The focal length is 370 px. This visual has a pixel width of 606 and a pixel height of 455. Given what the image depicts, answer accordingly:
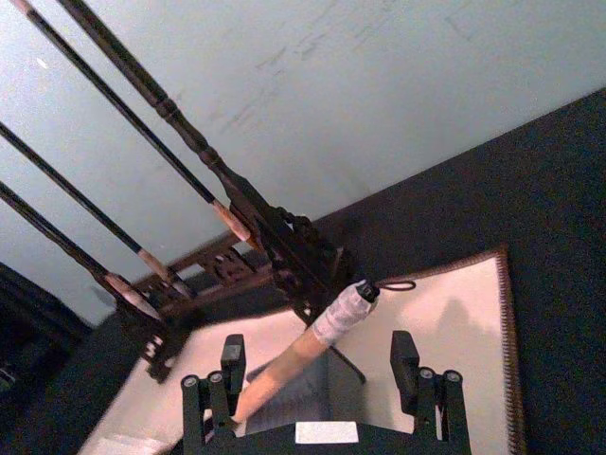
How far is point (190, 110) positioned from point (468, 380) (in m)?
0.396

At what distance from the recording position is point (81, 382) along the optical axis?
0.660 m

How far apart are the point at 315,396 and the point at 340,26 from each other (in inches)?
11.85

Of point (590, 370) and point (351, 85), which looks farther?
point (351, 85)

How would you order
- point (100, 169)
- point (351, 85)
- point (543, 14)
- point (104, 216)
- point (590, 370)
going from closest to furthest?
point (590, 370) < point (543, 14) < point (104, 216) < point (351, 85) < point (100, 169)

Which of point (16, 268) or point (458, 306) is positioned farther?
point (16, 268)

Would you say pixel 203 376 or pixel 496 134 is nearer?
pixel 496 134

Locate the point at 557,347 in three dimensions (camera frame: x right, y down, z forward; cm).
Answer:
(12.5, 5.8, 18.0)

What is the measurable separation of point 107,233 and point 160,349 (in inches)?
13.24

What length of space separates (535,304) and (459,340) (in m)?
0.045

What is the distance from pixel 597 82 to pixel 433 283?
0.216m

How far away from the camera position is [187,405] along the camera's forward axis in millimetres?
129

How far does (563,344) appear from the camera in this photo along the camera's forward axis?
178mm

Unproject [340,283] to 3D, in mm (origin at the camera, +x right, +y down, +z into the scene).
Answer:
(34, 48, 322)

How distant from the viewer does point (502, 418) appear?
17.0 centimetres

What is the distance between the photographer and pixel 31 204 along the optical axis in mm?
704

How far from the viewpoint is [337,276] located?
32.3 centimetres

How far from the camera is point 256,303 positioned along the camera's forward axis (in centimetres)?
42.0

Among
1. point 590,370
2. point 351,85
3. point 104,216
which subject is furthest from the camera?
point 351,85

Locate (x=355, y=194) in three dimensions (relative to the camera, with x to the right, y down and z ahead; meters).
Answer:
(0.066, -0.040, 0.448)

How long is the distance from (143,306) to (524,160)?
400 millimetres

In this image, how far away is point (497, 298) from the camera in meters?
0.216

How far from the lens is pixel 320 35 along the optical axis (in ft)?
1.115
